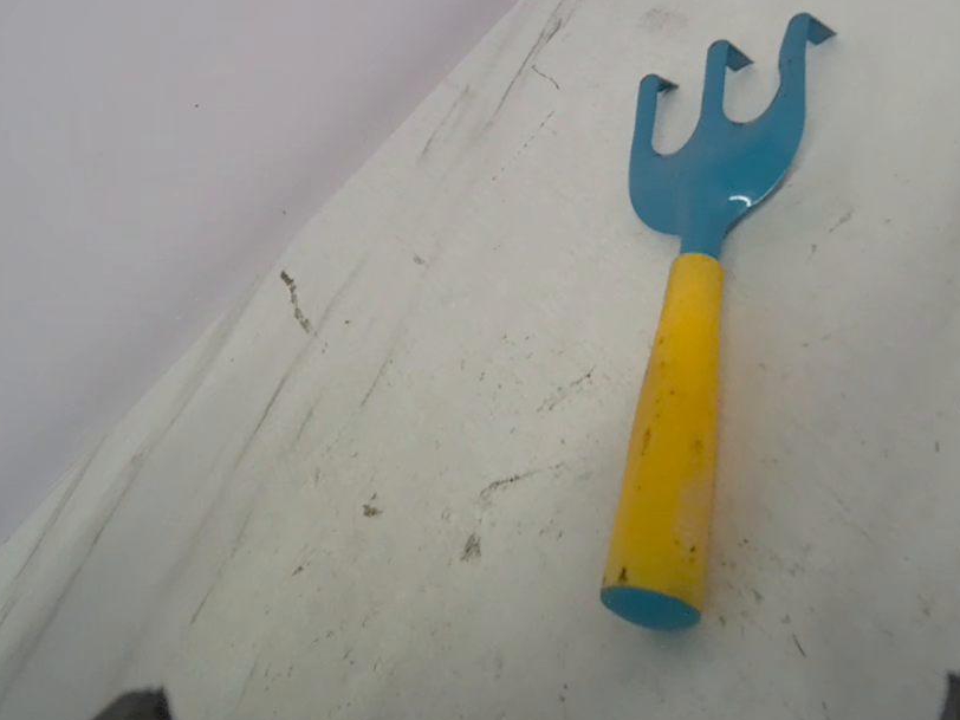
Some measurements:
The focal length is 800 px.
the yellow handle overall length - 10.1 centimetres
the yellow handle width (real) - 2.2 centimetres
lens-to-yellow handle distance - 19.8 centimetres
